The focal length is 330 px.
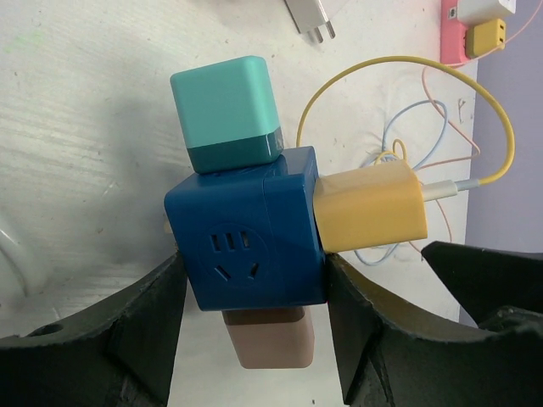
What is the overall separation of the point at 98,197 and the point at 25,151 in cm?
3.7

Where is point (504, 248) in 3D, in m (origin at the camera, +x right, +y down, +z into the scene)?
(0.442, 0.081, 0.636)

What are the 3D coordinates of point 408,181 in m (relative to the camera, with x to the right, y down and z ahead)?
(0.051, -0.010, 0.128)

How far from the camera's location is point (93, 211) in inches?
6.56

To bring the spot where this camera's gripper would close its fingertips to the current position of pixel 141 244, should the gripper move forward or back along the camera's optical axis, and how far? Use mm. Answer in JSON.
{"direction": "forward", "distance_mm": 36}

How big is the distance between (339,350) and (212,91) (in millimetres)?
113

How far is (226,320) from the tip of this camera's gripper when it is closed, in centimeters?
3.7

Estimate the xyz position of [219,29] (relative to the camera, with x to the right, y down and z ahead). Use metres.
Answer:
(-0.038, -0.117, 0.218)

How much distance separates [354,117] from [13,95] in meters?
0.279

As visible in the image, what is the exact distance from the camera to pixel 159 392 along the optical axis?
106mm

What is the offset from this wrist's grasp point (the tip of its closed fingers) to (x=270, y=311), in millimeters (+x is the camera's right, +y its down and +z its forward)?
(5, 25, 7)

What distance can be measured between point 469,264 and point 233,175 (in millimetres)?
160

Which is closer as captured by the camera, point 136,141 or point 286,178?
point 286,178

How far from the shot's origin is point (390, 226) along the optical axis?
130 mm

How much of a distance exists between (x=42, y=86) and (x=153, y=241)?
3.65 inches

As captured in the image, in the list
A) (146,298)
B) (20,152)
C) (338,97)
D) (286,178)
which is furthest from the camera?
(338,97)

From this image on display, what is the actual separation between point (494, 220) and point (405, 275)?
343 millimetres

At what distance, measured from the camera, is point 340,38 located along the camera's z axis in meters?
0.318

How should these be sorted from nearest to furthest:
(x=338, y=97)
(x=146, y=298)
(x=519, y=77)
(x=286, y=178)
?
(x=146, y=298) < (x=286, y=178) < (x=338, y=97) < (x=519, y=77)

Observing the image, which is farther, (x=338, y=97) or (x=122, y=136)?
(x=338, y=97)

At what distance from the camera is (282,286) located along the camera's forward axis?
0.448 feet

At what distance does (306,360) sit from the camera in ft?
0.542

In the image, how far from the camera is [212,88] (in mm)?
135

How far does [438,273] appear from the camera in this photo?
0.209 m

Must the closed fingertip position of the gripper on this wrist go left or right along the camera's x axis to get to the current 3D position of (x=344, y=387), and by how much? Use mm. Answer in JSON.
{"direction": "right", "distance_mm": 32}

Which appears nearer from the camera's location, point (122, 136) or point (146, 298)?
point (146, 298)

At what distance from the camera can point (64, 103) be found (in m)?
0.156
